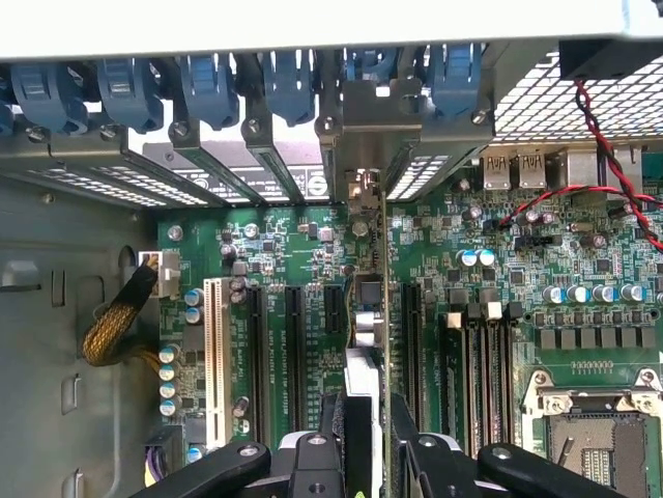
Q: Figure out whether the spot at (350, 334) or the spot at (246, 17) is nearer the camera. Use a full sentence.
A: In the comparison between the spot at (246, 17) and the spot at (350, 334), the closer to the camera is the spot at (246, 17).
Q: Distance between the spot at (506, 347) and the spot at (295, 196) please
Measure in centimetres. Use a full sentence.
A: The actual distance between the spot at (506, 347) and the spot at (295, 196) is close to 13.4 cm.
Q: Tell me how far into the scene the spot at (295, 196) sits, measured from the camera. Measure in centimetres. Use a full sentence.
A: The depth of the spot at (295, 196) is 20.5 cm.
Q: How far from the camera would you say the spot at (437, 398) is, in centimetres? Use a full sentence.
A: Seen from the camera, the spot at (437, 398) lies at a depth of 21.7 cm.
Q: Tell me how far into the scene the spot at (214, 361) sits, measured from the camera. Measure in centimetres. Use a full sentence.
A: The distance from the camera to the spot at (214, 361) is 20.9 cm.
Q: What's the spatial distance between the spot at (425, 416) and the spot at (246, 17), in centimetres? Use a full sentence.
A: Measured point to point, the spot at (425, 416) and the spot at (246, 17) are 20.5 cm apart.
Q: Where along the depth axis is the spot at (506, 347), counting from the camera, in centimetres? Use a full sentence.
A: Seen from the camera, the spot at (506, 347) lies at a depth of 21.3 cm.
